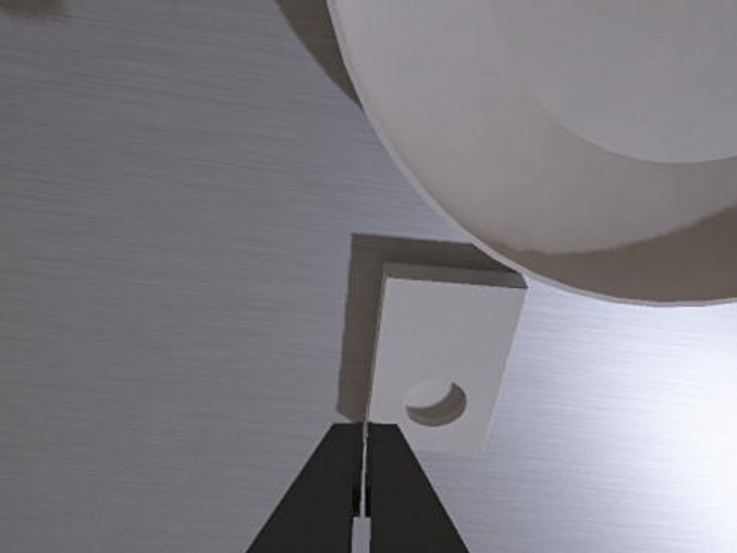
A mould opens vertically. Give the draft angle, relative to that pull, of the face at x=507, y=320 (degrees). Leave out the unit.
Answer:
90
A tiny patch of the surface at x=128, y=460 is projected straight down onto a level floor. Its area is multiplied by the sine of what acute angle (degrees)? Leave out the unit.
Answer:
90
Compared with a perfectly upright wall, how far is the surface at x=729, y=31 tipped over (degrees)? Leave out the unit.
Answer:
90
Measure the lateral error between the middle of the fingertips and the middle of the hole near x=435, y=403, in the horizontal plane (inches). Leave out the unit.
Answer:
2.4
